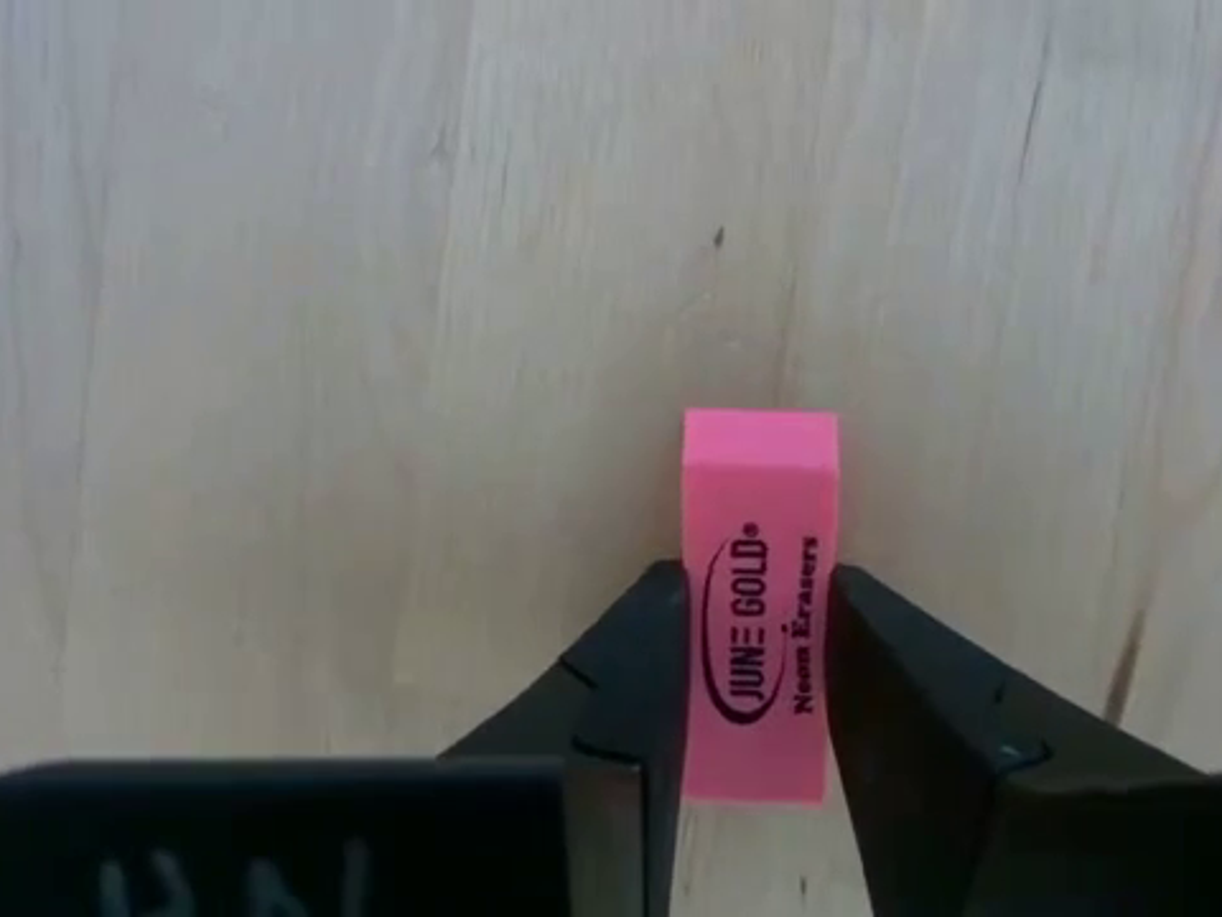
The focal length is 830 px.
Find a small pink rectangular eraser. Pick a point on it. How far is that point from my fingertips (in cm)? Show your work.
Where the fingertips would meet: pixel (762, 612), depth ≈ 11.0 cm
Small pink rectangular eraser: pixel (762, 587), depth ≈ 9.6 cm
Forward = object depth - fingertip depth = 9.6 - 11.0 = -1.4 cm
Right of the fingertips ≈ -0.1 cm
Down from the fingertips ≈ -0.5 cm
Straight-line distance = sqrt(forward^2 + right^2 + down^2) = sqrt((-1.4)^2 + (-0.1)^2 + (-0.5)^2) = 1.5 cm
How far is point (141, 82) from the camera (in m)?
0.10
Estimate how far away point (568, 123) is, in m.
0.10
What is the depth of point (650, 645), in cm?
8.0
